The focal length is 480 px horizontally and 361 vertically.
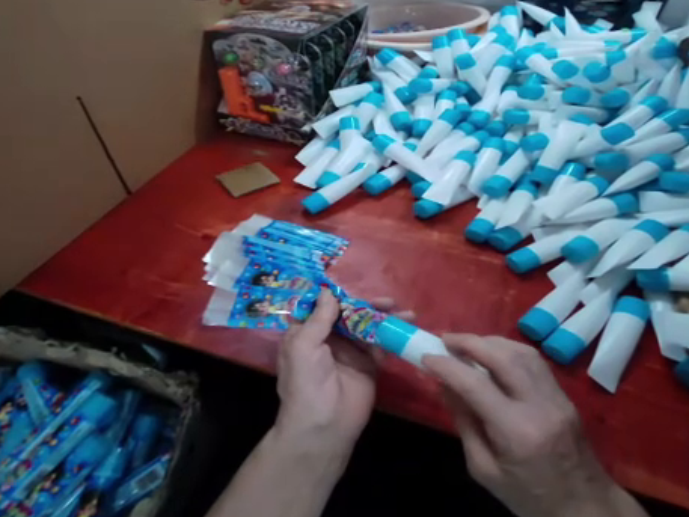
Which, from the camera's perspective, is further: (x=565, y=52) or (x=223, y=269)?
(x=565, y=52)

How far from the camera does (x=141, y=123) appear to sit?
1.733 feet

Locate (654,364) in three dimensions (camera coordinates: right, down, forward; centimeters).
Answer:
(26.6, 11.6, 45.1)

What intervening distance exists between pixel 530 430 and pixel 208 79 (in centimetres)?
58.8

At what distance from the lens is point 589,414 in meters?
0.433

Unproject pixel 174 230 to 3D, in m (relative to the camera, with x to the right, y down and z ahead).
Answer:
(-0.191, -0.043, 0.556)

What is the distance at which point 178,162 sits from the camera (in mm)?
627

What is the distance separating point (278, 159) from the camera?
25.16 inches

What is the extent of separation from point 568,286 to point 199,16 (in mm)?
577

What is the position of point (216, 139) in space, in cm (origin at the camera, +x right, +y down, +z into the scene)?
(-18.9, -22.6, 67.2)

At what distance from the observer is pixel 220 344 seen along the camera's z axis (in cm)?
47.5

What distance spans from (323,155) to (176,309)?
0.961ft

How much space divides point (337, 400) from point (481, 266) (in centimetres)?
24.4

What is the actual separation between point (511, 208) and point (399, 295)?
0.178 meters

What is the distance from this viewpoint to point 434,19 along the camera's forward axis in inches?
31.84

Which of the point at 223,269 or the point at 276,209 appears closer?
the point at 223,269

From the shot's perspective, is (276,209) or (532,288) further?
(276,209)

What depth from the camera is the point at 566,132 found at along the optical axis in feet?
1.783

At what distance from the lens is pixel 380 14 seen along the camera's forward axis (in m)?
0.791

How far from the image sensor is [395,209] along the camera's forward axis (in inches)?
22.69

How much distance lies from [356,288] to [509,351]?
8.41 inches
